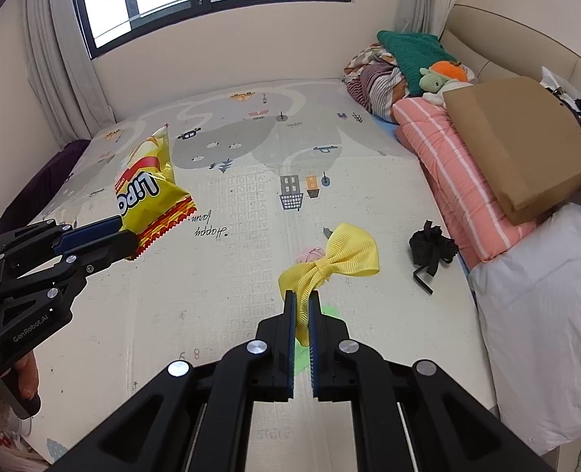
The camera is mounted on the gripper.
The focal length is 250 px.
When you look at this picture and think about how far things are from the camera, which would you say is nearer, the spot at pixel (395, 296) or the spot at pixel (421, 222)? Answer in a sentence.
The spot at pixel (395, 296) is closest.

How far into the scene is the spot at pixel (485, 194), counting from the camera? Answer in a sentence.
I'd say 41.4 cm.

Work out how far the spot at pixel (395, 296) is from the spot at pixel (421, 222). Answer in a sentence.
It comes to 21.9 cm.

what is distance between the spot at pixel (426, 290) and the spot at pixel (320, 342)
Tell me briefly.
Around 48.7 cm, point to point.

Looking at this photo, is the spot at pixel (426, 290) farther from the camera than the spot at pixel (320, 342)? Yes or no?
yes

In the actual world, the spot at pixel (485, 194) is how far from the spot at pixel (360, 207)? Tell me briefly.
31.1 cm

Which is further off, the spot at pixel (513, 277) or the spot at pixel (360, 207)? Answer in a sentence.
The farther one is the spot at pixel (360, 207).

